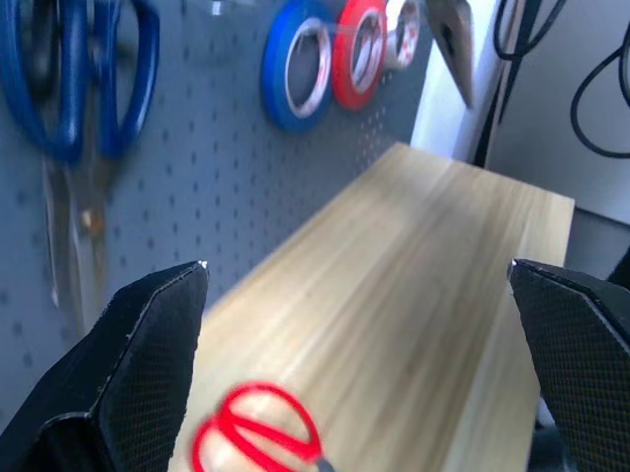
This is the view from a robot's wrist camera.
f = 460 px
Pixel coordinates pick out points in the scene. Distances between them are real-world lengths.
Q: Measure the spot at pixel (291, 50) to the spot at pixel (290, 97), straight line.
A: about 4.6 cm
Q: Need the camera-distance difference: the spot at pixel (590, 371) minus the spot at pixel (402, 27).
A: about -49.3 cm
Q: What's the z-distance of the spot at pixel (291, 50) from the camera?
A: about 35.0 cm
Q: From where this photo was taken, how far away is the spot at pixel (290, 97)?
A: about 38.9 cm
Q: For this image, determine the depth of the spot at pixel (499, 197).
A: about 64.8 cm
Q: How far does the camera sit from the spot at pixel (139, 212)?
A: about 28.9 cm
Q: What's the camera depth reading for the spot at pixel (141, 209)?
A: about 29.0 cm
